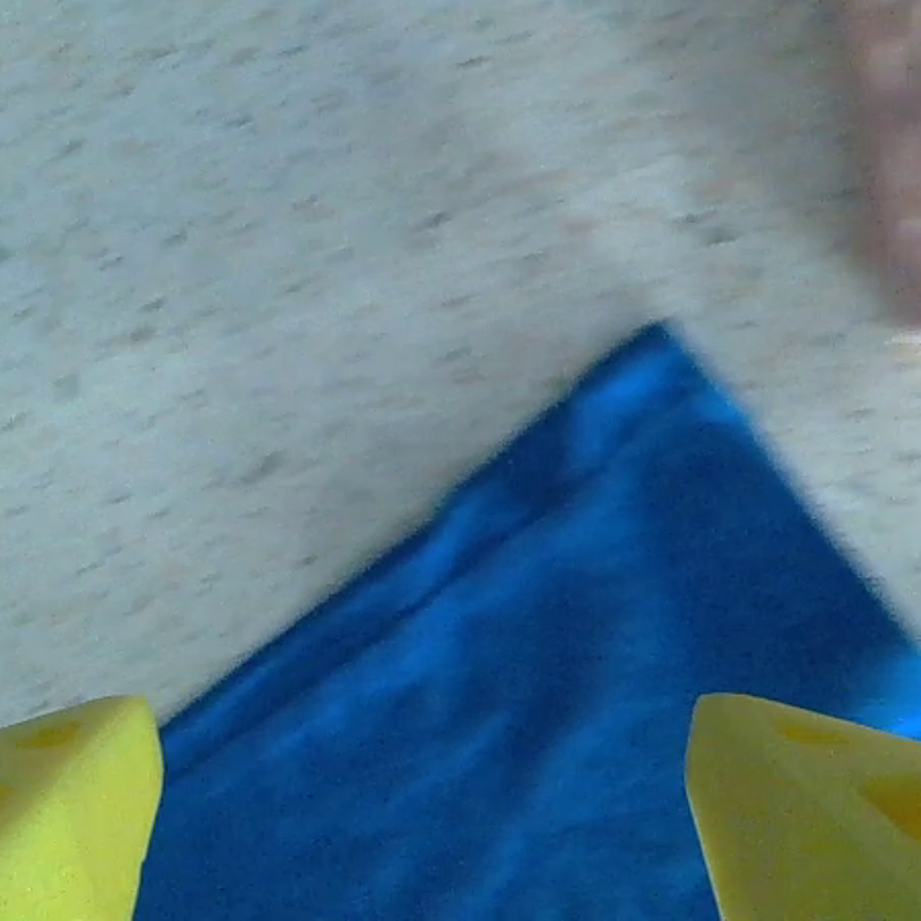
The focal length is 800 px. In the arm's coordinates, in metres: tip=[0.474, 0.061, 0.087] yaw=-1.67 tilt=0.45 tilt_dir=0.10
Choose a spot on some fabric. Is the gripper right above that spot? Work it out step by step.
Fabric: at (456, 746)
Spot straight below the gripper: (453, 601)
Gap right in the image: about 0.000 m
Gap up in the image: about -0.030 m
Image right, in the arm's axes = (cos(yaw), sin(yaw)) = (cos(-1.67), sin(-1.67)) = (-0.099, -0.995)
Image up, in the arm's axes = (-sin(yaw), cos(yaw)) = (0.995, -0.099)
Move = gap right * image right + gap up * image up = 0.000 * (-0.099, -0.995) + (-0.030) * (0.995, -0.099) = (-0.030, 0.003) m
Goal = tip + move = (0.474, 0.061) + (-0.030, 0.003) = (0.444, 0.064) m
Length of the move = sqrt((-0.030)^2 + 0.003^2) = 0.030 m
Lined up (within 0.02 m)? 0.030 >= 0.02, so no
